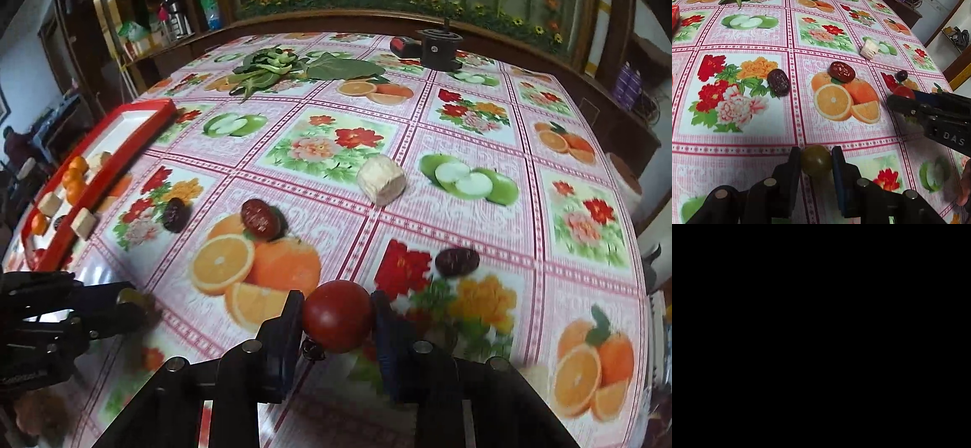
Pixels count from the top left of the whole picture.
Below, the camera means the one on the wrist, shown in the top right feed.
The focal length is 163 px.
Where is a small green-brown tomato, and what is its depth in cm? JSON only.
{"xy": [816, 162], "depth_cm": 10.9}
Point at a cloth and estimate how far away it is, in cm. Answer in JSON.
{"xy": [797, 103], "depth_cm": 15.6}
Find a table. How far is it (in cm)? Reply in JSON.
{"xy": [754, 138], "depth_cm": 12.5}
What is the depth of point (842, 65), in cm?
17.9
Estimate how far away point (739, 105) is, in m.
0.134
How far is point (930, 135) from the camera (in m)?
0.112
